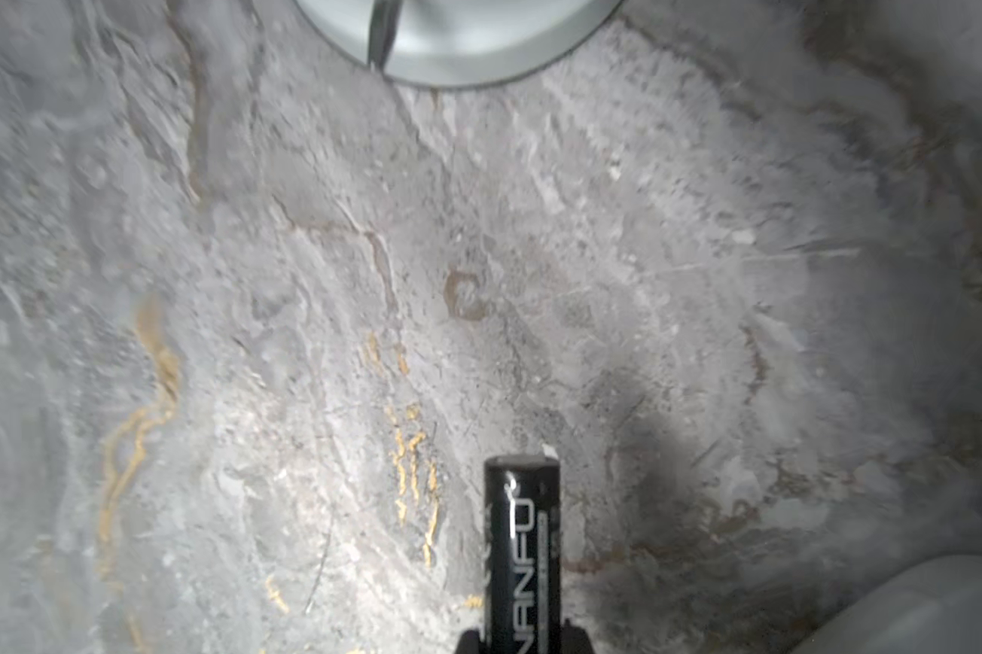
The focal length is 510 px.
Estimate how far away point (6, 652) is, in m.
0.14
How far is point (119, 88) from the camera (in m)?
0.15
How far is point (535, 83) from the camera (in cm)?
14.4
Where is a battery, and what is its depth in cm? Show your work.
Position in the image: (518, 629)
Endpoints: (485, 611), (559, 611)
Size in the image = 559 - 485 = 74 px
Actual size ≈ 1.2 cm
Depth = focal length × actual size / size in the image = 510 × 1.2 / 74 = 8.3 cm
